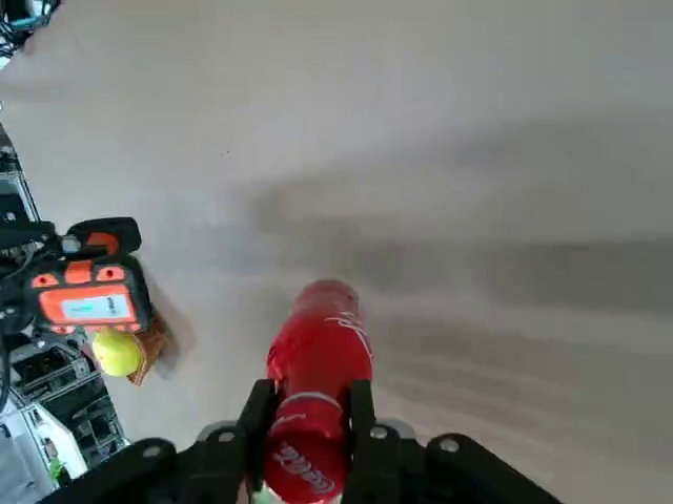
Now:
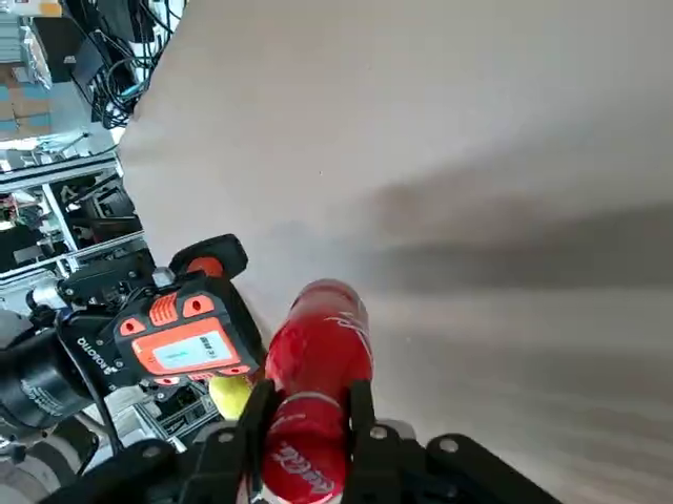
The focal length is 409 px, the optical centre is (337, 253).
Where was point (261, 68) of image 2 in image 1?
[181, 47]
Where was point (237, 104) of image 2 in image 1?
[152, 73]
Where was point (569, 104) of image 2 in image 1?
[419, 140]
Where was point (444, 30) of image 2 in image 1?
[340, 62]
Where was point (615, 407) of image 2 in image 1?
[431, 364]
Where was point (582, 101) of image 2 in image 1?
[427, 140]
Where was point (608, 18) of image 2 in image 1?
[446, 87]
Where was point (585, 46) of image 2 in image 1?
[432, 102]
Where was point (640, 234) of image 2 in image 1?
[454, 241]
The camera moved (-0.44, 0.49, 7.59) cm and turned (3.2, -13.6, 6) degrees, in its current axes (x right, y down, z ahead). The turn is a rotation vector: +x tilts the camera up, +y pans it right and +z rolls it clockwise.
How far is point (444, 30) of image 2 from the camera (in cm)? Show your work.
Match in image 1: (340, 62)
Lens distortion: small
Without the rotation = (340, 62) rotated by (-3.2, 13.6, -6) degrees = (419, 81)
Disparity in y = 81 - 30 = 51 px
Pixels from centre = 81 - 253 = -172 px
Depth = (focal length · move down - pixels from centre · move ahead) / disparity = (409 · 0.49 - (-172) · 7.59) / 51 = (200.41 - (-1305.48)) / 51 = 1505.89 / 51 = 29.5 cm
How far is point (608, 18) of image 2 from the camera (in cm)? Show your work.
Match in image 1: (446, 87)
Lens distortion: small
Without the rotation = (446, 87) rotated by (-3.2, 13.6, -6) degrees = (536, 83)
Disparity in x = 536 - 608 = -72 px
Pixels from centre = 536 - 337 = 199 px
Depth = (focal length · move right - pixels from centre · move ahead) / disparity = (409 · (-0.44) - 199 · 7.59) / (-72) = (-179.96 - 1510.41) / (-72) = -1690.37 / (-72) = 23.5 cm
